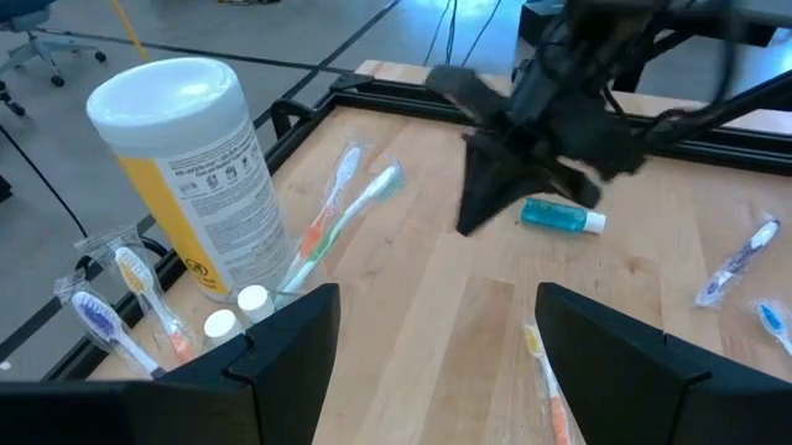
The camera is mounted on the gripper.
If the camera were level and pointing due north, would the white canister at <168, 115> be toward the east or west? west
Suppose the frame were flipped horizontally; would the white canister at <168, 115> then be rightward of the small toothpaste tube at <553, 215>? yes
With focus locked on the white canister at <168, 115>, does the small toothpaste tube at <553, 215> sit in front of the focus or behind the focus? behind the focus
